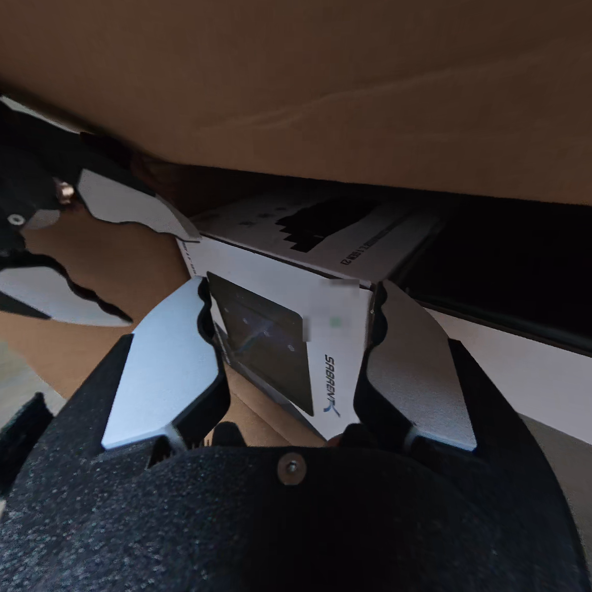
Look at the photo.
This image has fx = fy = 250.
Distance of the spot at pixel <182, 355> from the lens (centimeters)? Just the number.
7.8
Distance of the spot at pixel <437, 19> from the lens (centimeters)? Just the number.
4.6
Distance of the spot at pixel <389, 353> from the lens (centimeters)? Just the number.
8.0
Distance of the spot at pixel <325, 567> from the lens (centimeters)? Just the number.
3.8
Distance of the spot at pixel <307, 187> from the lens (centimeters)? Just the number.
34.1
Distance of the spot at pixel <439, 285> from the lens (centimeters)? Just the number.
13.3
